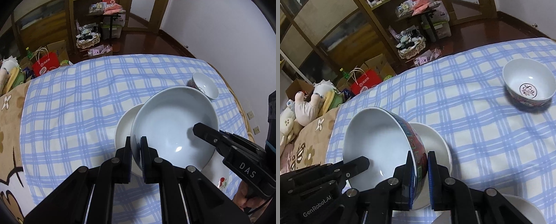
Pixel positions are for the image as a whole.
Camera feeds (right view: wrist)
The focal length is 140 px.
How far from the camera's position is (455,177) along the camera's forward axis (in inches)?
7.55

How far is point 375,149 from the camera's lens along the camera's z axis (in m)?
0.165

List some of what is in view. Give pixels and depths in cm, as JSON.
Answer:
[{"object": "small patterned bowl", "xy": [529, 85], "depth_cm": 20.6}]

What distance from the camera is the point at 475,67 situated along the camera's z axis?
0.308 metres

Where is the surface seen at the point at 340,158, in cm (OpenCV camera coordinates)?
(-22.8, 13.4, 33.2)

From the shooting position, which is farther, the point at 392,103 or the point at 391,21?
the point at 391,21

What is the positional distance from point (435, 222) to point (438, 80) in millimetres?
306

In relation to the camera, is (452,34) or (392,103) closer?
(392,103)

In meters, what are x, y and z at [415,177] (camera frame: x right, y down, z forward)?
(-0.002, 0.046, 0.088)

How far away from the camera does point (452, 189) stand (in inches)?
2.62

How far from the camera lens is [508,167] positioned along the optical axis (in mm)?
158

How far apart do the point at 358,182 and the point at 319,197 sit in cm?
8.3

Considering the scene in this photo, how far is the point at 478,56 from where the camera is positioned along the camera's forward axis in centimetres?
32.2

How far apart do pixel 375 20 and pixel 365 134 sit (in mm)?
1224

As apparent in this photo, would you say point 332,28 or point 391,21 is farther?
point 391,21

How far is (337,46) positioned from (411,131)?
1565 millimetres

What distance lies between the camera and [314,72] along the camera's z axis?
1373mm

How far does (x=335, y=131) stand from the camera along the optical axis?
42.2cm
